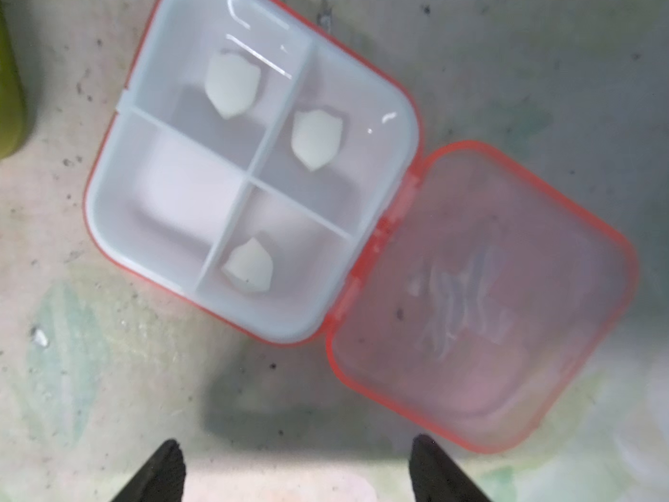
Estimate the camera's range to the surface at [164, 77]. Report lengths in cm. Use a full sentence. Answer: The surface at [164, 77] is at a depth of 6.9cm.
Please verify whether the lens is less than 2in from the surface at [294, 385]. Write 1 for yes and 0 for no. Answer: 0
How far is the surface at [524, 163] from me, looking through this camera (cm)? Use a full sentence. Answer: Looking through the camera, the surface at [524, 163] is about 10.3cm away.
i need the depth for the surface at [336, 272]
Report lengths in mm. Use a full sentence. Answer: The camera sees the surface at [336, 272] at a depth of 84mm.
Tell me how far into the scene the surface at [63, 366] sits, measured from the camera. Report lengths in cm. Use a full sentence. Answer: From the viewpoint of this photo, the surface at [63, 366] is 8.9cm away.
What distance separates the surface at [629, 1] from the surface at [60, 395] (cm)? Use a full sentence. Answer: From the surface at [629, 1] to the surface at [60, 395] it is 19.6cm.
